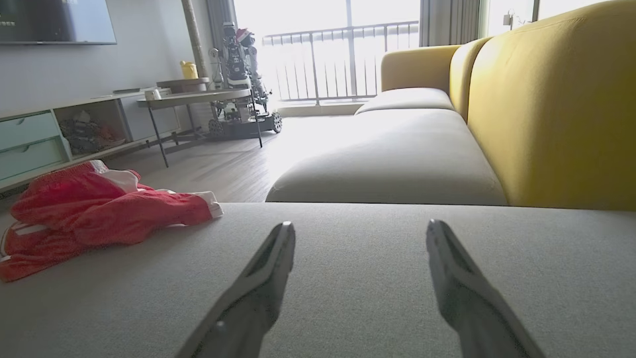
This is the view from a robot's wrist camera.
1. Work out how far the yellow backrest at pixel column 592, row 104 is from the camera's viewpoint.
around 0.47 meters
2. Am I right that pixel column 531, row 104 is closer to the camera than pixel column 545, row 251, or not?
no
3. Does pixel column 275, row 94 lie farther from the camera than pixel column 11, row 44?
yes
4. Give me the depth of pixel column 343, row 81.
around 3.71 meters
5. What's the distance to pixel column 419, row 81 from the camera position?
around 2.44 meters
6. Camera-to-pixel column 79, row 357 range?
around 0.31 meters
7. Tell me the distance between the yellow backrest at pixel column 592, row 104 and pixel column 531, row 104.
around 0.09 meters
